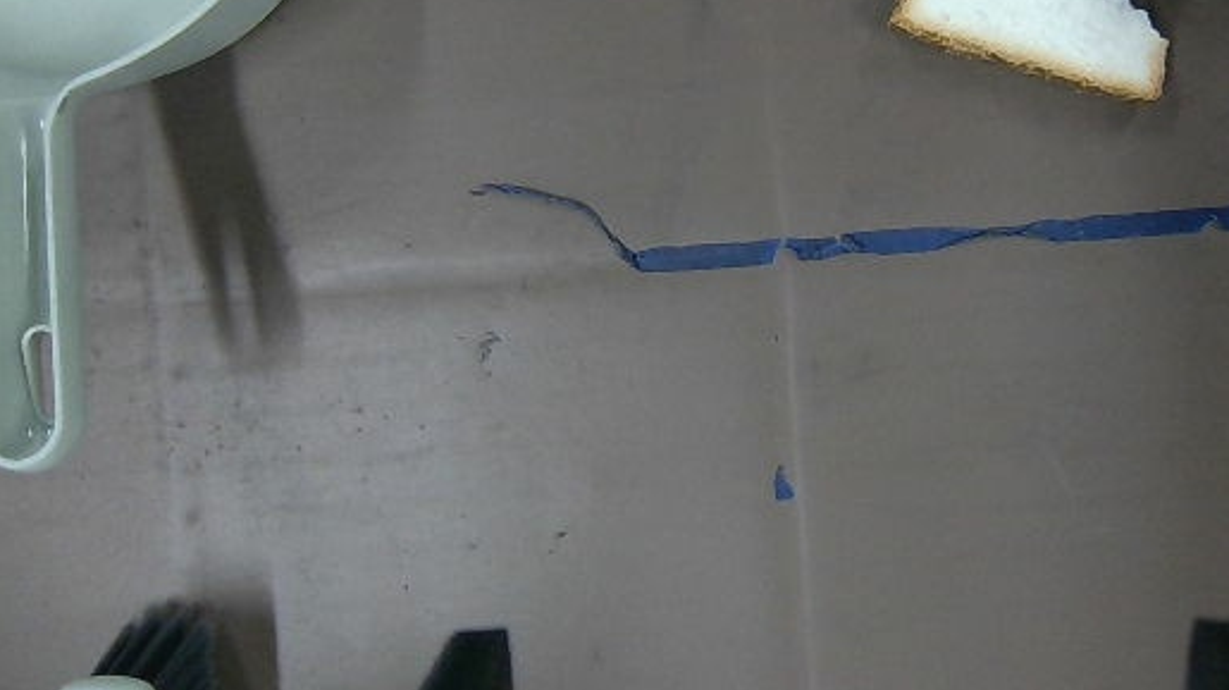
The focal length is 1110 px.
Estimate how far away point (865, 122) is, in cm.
44.4
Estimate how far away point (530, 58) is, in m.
0.443
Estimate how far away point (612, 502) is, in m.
0.452
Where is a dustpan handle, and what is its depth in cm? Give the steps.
Position in the image: (34, 142)
Edge pixels: (38, 101), (38, 469)
Size in the image = 469 − 101 = 368 px
Real size ≈ 12.5 cm
Depth = focal length × real size / size in the image = 1110 × 12.5 / 368 = 37.7 cm
